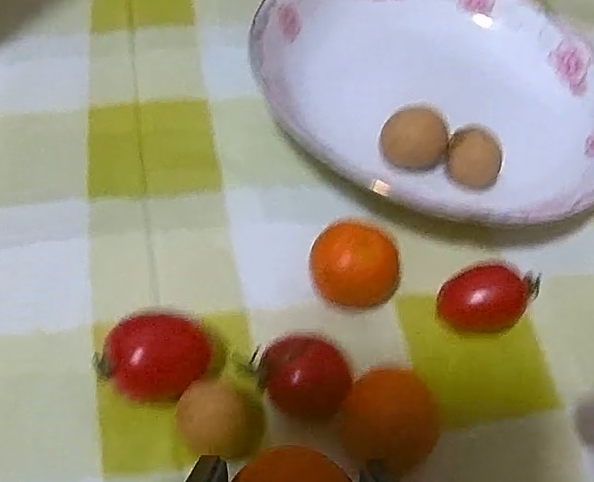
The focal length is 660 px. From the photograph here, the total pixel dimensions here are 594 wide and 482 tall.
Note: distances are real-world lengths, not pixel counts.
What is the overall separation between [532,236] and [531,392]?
76 mm

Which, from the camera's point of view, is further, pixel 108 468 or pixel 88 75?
pixel 88 75

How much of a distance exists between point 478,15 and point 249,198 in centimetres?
17.7

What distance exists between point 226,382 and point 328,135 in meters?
0.126

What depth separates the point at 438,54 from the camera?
0.330m

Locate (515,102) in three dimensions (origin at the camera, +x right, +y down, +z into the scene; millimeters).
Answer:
(110, -72, 318)

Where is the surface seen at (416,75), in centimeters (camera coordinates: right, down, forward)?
(5.9, -8.4, 31.9)

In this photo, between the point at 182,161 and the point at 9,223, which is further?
the point at 182,161

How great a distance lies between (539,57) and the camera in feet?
1.079

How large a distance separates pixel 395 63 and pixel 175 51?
109mm

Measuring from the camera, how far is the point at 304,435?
21.0 cm

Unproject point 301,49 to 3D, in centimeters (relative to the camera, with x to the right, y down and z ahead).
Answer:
(0.2, -9.2, 30.7)

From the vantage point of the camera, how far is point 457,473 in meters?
0.210

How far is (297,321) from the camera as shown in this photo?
23.6 cm

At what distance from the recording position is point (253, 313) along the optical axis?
0.772ft

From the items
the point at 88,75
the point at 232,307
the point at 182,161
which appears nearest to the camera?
the point at 232,307

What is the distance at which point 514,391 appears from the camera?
23.2 centimetres

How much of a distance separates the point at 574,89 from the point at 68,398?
10.93 inches

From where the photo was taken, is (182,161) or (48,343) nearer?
(48,343)

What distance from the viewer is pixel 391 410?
19.3 centimetres

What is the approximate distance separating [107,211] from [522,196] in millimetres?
175

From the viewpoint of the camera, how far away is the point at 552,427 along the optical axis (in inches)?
8.84

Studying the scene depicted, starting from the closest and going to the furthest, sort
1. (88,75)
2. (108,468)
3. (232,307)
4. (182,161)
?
(108,468)
(232,307)
(182,161)
(88,75)
